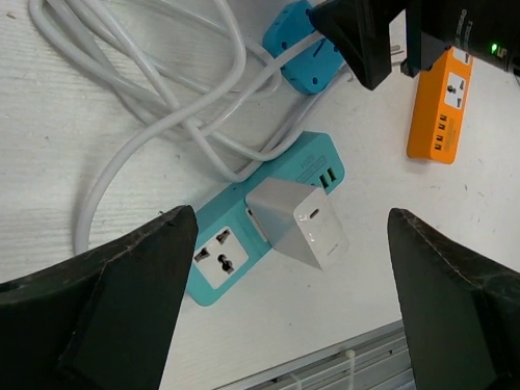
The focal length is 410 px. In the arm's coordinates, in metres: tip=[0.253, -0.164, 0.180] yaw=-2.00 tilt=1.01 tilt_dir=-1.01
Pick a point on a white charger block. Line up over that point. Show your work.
White charger block: at (295, 214)
Going straight down, the gripper lands at: (138, 178)
Gap right in the image: about 0.064 m
Gap up in the image: about -0.019 m
Image right, in the arm's axes = (cos(yaw), sin(yaw)) = (cos(-2.00), sin(-2.00)) = (-0.416, -0.909)
Image up, in the arm's axes = (-sin(yaw), cos(yaw)) = (0.909, -0.416)
Move = gap right * image right + gap up * image up = 0.064 * (-0.416, -0.909) + (-0.019) * (0.909, -0.416) = (-0.044, -0.050) m
New position = tip + move = (0.253, -0.164) + (-0.044, -0.050) = (0.209, -0.214) m
Length of the move = sqrt((-0.044)^2 + (-0.050)^2) = 0.067 m
Lined up before the move (within 0.02 m)? 0.067 >= 0.02, so no
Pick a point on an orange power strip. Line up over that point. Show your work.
Orange power strip: at (443, 86)
Going straight down, the gripper lands at: (138, 178)
Gap right in the image: about 0.298 m
Gap up in the image: about 0.078 m
Image right, in the arm's axes = (cos(yaw), sin(yaw)) = (cos(-2.00), sin(-2.00)) = (-0.416, -0.909)
Image up, in the arm's axes = (-sin(yaw), cos(yaw)) = (0.909, -0.416)
Move = gap right * image right + gap up * image up = 0.298 * (-0.416, -0.909) + 0.078 * (0.909, -0.416) = (-0.053, -0.303) m
New position = tip + move = (0.253, -0.164) + (-0.053, -0.303) = (0.200, -0.467) m
Length of the move = sqrt((-0.053)^2 + (-0.303)^2) = 0.308 m
Lined up before the move (within 0.02 m)? 0.308 >= 0.02, so no
